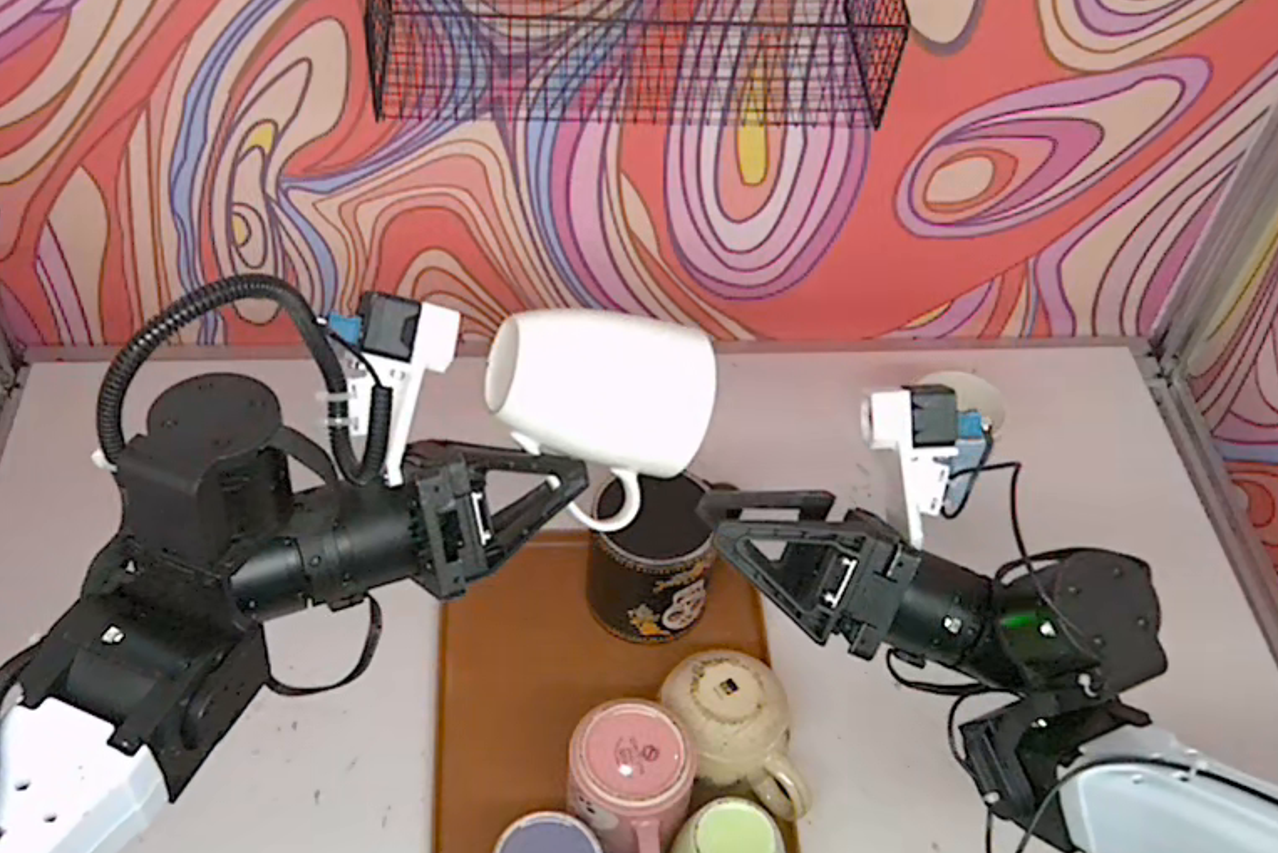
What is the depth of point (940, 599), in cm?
66.5
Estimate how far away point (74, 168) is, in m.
1.101
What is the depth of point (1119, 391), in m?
1.228
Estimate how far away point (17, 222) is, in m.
1.147
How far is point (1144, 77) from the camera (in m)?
1.045
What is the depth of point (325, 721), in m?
0.973
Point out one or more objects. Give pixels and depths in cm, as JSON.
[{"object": "pink mug", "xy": [632, 759], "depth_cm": 83.1}, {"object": "beige speckled mug", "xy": [734, 708], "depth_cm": 88.2}]
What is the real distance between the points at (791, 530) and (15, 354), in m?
0.910
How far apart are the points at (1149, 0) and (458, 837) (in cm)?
85.9
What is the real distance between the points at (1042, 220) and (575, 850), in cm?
74.9
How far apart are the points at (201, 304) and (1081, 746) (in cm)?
48.7
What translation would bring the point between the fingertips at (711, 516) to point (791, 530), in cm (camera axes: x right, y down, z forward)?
3.5, 0.5, -4.6
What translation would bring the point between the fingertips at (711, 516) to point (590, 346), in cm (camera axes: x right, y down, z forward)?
-7.0, -9.0, -5.8
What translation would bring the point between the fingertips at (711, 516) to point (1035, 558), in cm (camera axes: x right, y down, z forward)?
16.5, 2.0, -4.1
